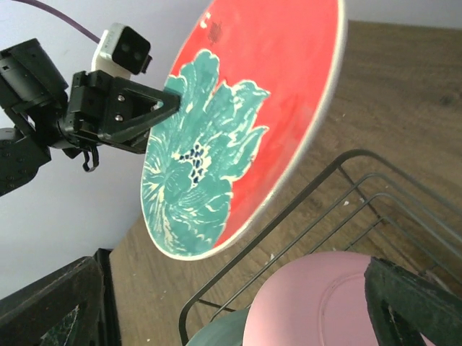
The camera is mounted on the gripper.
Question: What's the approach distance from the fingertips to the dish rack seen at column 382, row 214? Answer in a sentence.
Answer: To be level with the dish rack seen at column 382, row 214, the gripper must still advance 19.1 centimeters.

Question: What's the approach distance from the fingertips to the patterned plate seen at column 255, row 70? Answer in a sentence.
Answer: To be level with the patterned plate seen at column 255, row 70, the gripper must still advance 12.6 centimeters.

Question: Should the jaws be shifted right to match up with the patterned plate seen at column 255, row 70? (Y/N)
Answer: Y

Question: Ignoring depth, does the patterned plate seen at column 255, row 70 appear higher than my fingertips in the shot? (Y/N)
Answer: Y.

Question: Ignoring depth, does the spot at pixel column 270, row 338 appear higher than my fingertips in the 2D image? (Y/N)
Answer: N.

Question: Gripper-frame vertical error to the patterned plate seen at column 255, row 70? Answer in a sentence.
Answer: The up/down offset of the patterned plate seen at column 255, row 70 from the tool axis, in the end effector's frame, is 5.4 centimeters up.

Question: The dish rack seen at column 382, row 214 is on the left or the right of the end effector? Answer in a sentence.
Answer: With the gripper as reference, the dish rack seen at column 382, row 214 sits to the right.

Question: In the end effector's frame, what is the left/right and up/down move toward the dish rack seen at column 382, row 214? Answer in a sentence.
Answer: The in-plane displacement from the gripper axis to the dish rack seen at column 382, row 214 amounts to 16.5 centimeters right and 10.1 centimeters down.

